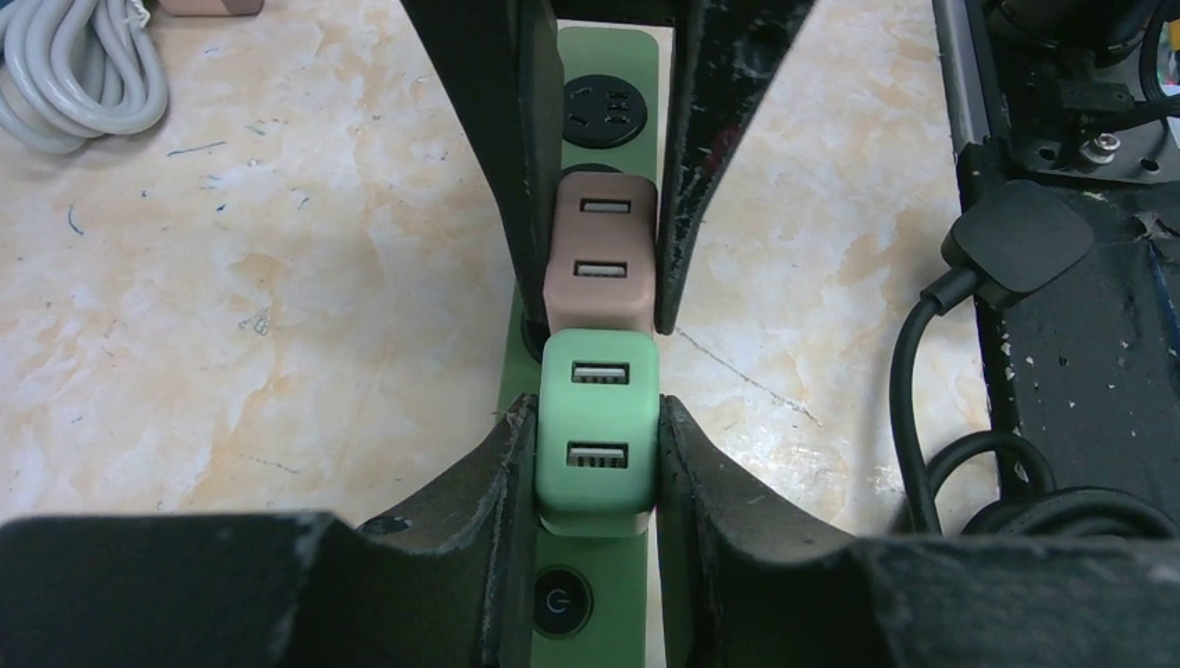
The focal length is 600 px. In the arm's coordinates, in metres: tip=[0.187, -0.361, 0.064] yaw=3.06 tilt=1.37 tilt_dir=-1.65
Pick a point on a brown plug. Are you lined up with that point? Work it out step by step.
Brown plug: pixel (603, 251)
Spot straight below the gripper: (599, 412)
Offset right in the image ≈ 0.002 m
Offset up in the image ≈ 0.029 m
Image right, in the arm's axes = (cos(yaw), sin(yaw)) = (cos(3.06), sin(3.06)) = (-0.997, 0.082)
Image up, in the arm's axes = (-sin(yaw), cos(yaw)) = (-0.082, -0.997)
Move = offset right × image right + offset up × image up = 0.002 × (-0.997, 0.082) + 0.029 × (-0.082, -0.997) = (-0.004, -0.029) m
Target = tip + move = (0.187, -0.361) + (-0.004, -0.029) = (0.183, -0.390) m
Length of the move = √((-0.004)² + (-0.029)²) = 0.029 m
Lined up (within 0.02 m)? 0.029 ≥ 0.02, so no
